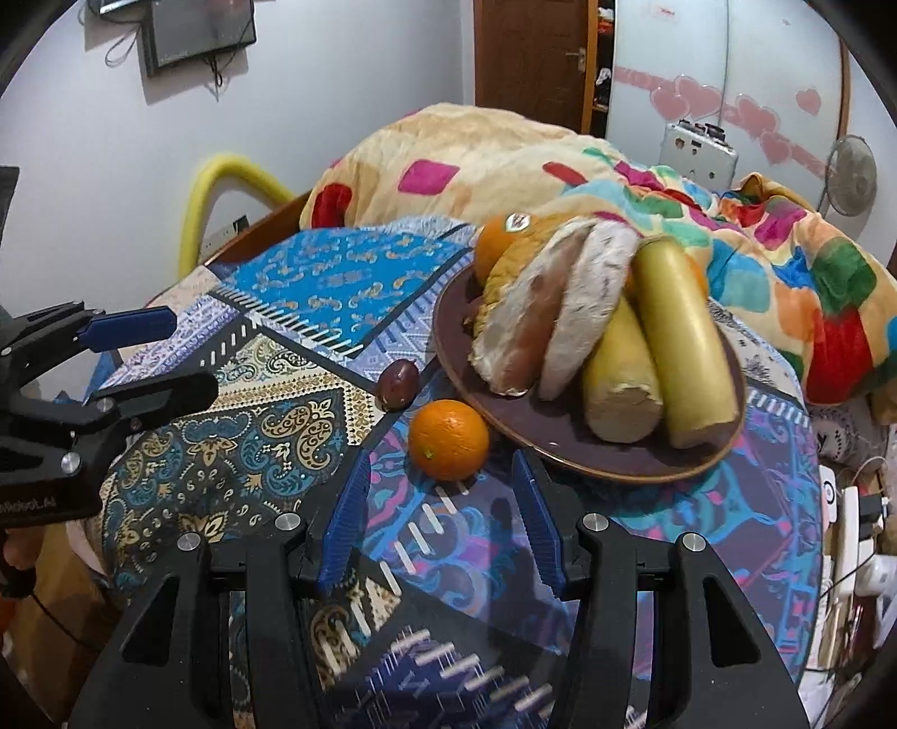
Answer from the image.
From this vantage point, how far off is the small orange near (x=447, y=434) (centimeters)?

12.7 centimeters.

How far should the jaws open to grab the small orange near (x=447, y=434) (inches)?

1.2 inches.

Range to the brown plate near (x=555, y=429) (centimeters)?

14.6 centimeters.

